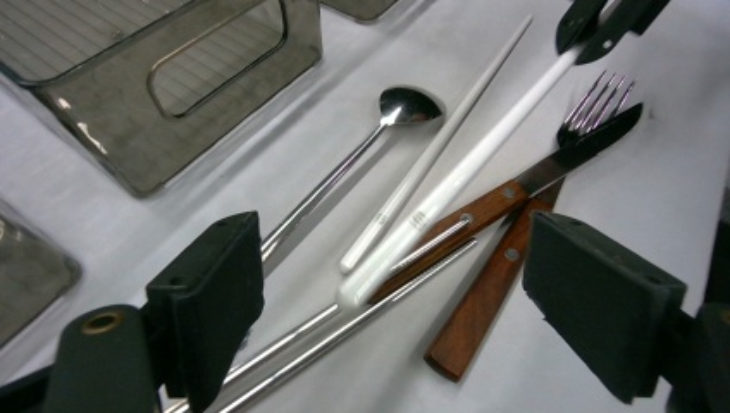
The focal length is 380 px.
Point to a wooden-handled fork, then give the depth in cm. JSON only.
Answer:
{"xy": [500, 276], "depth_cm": 16.5}

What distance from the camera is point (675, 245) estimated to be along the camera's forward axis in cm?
18.6

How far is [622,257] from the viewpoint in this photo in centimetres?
7.3

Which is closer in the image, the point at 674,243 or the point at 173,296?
the point at 173,296

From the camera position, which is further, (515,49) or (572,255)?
(515,49)

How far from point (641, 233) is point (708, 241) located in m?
0.033

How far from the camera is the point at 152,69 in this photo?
15.6cm

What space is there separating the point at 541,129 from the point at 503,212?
0.075 m

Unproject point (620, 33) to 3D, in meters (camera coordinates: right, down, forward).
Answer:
(0.098, -0.067, 0.142)

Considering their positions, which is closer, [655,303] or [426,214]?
[655,303]

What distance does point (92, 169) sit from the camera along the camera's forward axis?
204 millimetres

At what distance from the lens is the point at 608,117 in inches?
8.79

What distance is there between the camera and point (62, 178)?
201 mm

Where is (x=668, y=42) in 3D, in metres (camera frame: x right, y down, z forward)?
(0.224, -0.122, 0.273)

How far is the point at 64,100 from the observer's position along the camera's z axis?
135 millimetres

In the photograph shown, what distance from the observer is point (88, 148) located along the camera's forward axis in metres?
0.159

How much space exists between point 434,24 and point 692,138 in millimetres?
182

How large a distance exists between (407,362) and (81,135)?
16.3 centimetres
